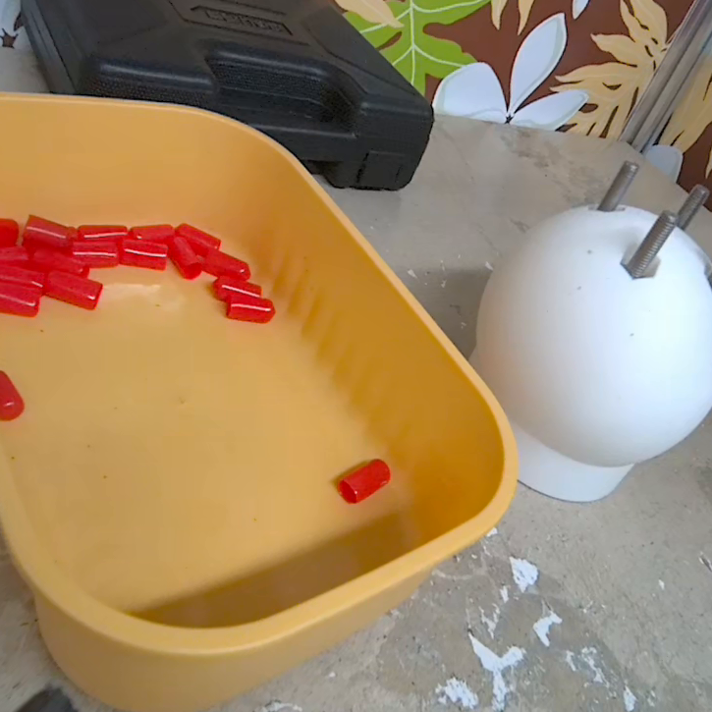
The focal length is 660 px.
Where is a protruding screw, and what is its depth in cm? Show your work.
Pixel: (640, 264)
Endpoints: (631, 277), (675, 216)
Size in pixels = √((675 - 631)² + (277 - 216)²) = 75 px
Actual size ≈ 2.9 cm
Distance = focal length · actual size / size in pixels = 660 · 2.9 / 75 = 25.5 cm
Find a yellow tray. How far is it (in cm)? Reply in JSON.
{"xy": [201, 564], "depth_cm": 23.0}
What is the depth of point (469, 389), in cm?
25.3
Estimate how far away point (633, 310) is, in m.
0.266
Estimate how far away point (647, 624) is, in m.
0.291
